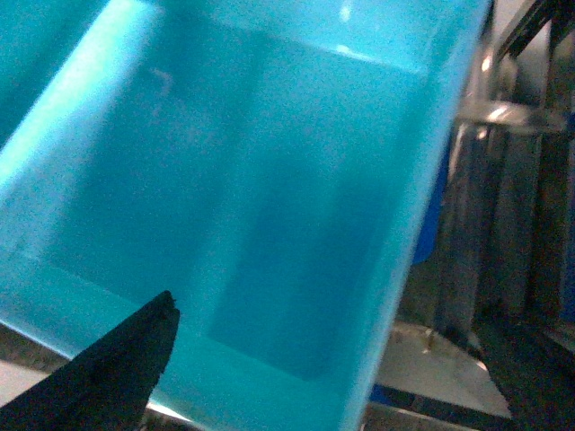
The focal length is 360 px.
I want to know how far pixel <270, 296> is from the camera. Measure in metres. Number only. 0.213
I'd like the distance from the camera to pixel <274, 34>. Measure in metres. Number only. 0.253
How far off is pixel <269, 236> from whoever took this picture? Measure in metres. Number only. 0.222
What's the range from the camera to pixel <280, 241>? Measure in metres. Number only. 0.220
